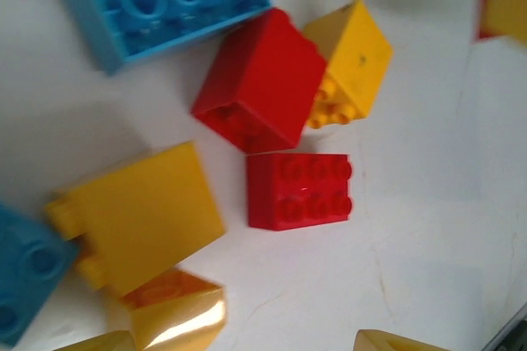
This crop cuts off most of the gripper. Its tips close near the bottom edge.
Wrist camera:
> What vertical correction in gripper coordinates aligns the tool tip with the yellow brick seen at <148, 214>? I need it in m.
0.029 m up.
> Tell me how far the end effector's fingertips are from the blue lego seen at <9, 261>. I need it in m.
0.064 m.
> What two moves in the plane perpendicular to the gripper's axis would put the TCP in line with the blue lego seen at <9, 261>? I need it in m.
0.060 m left, then 0.023 m up.
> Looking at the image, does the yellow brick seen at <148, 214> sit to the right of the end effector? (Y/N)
N.
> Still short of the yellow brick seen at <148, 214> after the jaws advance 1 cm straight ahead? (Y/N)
Y.
